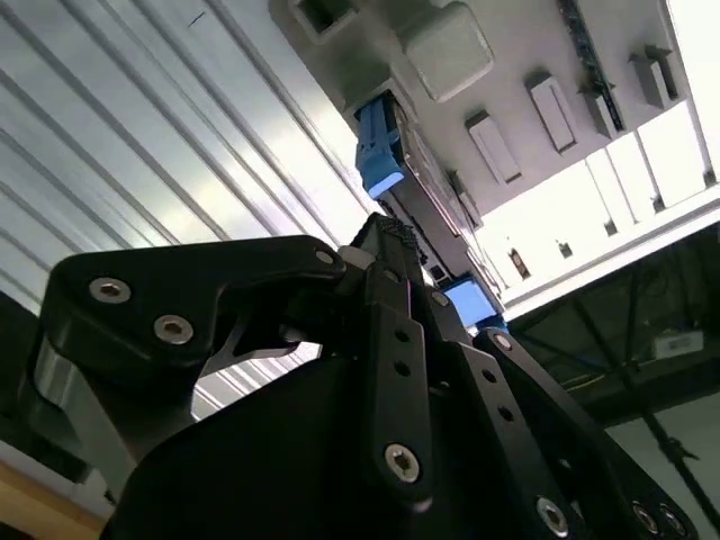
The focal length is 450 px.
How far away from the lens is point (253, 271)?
0.313ft

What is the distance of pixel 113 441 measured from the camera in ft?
0.211

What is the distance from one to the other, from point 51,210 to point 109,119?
10.6cm

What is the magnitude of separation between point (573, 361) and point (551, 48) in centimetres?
131.5

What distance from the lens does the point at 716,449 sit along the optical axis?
1563 millimetres

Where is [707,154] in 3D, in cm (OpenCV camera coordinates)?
(27.3, -8.9, 34.5)

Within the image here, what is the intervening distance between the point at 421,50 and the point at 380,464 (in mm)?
161

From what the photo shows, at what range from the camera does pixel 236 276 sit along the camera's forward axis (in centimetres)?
9.1

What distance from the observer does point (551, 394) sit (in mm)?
103

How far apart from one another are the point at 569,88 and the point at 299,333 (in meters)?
0.294

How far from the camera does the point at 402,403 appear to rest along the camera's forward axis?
7.5 cm

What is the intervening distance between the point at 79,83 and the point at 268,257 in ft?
1.037

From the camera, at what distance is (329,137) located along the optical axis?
0.342m

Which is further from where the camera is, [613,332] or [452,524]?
[613,332]

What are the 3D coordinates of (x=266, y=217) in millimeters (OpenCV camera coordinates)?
(-78, -43, 380)

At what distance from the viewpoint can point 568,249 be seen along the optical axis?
0.399 m

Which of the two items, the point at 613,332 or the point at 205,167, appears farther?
the point at 613,332

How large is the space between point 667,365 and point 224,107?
178.4 centimetres

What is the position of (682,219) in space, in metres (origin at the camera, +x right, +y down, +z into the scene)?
(0.275, -0.041, 0.375)

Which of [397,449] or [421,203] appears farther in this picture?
[421,203]

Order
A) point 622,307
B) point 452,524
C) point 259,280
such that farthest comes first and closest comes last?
point 622,307 > point 259,280 > point 452,524

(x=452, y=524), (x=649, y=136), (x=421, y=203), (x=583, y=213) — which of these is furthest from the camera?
(x=583, y=213)

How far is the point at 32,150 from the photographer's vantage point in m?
0.350
